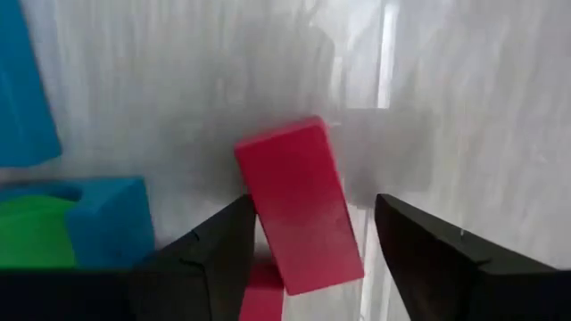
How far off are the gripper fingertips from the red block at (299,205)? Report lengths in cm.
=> Looks like 1.5 centimetres.
